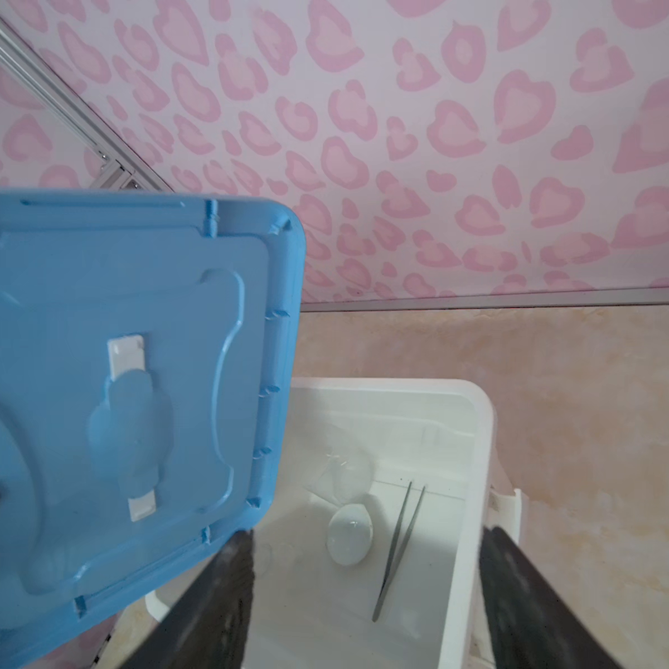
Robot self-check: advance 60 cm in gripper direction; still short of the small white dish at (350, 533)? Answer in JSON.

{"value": false}

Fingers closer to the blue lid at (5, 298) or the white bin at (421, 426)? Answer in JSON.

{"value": "blue lid"}

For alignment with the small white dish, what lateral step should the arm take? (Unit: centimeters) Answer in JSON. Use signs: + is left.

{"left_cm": 1.3}

